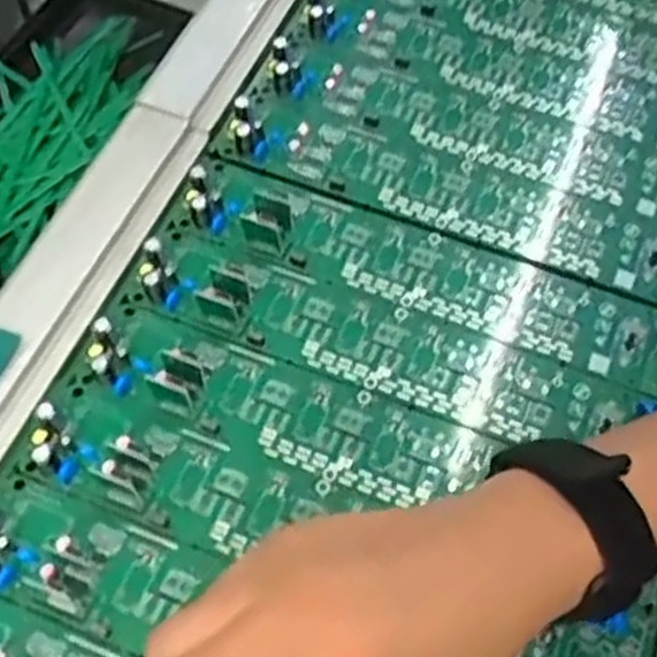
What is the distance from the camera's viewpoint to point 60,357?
1.330 ft

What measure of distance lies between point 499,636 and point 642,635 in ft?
0.422

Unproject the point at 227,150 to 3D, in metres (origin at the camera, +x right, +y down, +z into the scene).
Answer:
(-0.055, -0.098, 0.483)

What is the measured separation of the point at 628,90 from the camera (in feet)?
1.635

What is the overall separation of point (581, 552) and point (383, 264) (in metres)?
0.212

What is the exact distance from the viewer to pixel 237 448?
399mm

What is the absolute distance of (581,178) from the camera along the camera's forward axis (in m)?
0.468

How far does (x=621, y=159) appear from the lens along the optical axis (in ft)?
1.549

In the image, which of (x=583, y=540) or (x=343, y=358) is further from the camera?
(x=343, y=358)

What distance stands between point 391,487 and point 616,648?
0.374 ft

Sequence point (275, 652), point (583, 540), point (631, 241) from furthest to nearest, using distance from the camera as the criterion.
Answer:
point (631, 241)
point (583, 540)
point (275, 652)

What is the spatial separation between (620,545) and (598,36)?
35.7 cm

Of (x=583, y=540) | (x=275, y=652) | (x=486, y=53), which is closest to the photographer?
(x=275, y=652)

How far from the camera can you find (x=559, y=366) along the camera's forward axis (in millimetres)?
414

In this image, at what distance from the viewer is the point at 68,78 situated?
24.16 inches

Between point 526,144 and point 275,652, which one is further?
point 526,144

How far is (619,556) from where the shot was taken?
265 millimetres

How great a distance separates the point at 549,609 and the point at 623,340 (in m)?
0.190

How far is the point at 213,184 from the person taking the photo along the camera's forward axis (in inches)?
18.36

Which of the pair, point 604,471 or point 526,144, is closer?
point 604,471

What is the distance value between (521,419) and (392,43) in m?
0.249

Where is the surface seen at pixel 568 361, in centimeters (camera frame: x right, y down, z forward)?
(11.6, 1.6, 41.6)

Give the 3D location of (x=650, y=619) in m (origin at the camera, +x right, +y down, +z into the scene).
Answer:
(0.134, 0.121, 0.355)
